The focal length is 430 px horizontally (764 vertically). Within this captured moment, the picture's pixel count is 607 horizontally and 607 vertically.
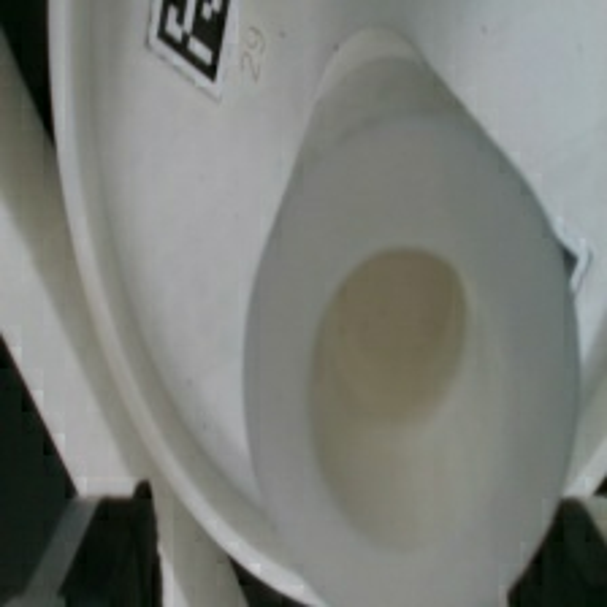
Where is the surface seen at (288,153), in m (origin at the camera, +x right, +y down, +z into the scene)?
(-0.007, -0.028, 0.146)

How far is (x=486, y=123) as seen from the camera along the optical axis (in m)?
0.139

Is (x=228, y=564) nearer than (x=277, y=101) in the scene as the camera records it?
No

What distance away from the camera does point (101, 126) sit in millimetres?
143

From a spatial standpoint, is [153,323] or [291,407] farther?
[153,323]

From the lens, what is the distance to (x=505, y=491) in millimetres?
60

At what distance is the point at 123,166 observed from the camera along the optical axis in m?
0.148

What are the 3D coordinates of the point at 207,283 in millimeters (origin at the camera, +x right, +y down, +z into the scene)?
(-37, -3, 158)

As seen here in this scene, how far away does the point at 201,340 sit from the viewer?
0.162 m

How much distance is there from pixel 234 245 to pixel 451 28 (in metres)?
0.082

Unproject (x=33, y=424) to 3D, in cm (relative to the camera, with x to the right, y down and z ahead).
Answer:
(-11.4, 3.0, 17.9)

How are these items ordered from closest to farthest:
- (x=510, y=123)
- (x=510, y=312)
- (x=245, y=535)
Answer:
(x=510, y=312)
(x=510, y=123)
(x=245, y=535)

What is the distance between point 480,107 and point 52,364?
5.84 inches

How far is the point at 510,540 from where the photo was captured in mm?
62

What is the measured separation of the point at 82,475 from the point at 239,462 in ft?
0.185

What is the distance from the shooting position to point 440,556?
2.50 inches

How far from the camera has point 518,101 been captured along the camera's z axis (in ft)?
0.448

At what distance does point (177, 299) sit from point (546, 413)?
0.130m

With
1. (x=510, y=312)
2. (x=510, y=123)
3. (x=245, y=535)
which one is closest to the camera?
(x=510, y=312)

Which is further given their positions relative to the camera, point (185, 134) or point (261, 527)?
point (261, 527)

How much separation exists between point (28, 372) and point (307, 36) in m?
0.112

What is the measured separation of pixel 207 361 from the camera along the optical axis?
16.4 centimetres

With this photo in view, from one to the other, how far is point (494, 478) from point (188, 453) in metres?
0.131
